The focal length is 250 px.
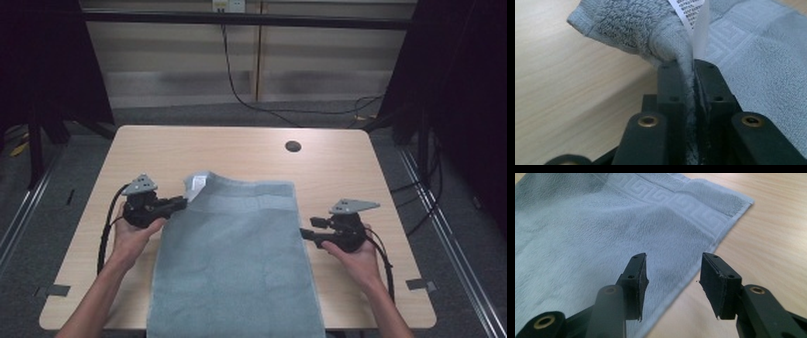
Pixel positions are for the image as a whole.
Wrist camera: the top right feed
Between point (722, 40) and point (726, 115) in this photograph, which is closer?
point (726, 115)

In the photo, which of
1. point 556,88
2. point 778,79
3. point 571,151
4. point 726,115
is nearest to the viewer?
point 726,115

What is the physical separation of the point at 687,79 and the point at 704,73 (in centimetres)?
1.2

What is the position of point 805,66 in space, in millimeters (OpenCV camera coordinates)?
(141, -16, 245)

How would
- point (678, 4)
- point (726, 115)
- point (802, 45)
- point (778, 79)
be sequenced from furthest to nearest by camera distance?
point (802, 45) → point (778, 79) → point (678, 4) → point (726, 115)

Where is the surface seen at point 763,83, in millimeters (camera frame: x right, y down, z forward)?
(91, 0, 225)

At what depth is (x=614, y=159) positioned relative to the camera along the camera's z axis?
5.9 cm

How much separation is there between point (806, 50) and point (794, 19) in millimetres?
58

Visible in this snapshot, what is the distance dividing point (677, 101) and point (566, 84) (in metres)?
0.142

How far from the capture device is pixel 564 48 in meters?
0.221

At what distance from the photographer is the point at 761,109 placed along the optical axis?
0.676 feet

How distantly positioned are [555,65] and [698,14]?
0.425 feet

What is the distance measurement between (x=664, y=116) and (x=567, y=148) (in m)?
0.116

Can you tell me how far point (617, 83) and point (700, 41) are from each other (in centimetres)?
8.5

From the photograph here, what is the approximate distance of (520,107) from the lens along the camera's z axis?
179 millimetres

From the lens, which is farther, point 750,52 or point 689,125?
point 750,52

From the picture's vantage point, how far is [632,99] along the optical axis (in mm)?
199

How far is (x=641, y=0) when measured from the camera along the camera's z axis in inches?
5.30

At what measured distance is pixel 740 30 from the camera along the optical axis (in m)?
0.267

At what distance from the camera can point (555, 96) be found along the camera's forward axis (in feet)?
0.621

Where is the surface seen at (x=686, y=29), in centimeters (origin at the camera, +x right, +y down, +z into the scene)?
(1.3, -2.7, 12.7)

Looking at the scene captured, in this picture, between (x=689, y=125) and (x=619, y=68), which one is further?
(x=619, y=68)

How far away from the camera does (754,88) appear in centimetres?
22.0
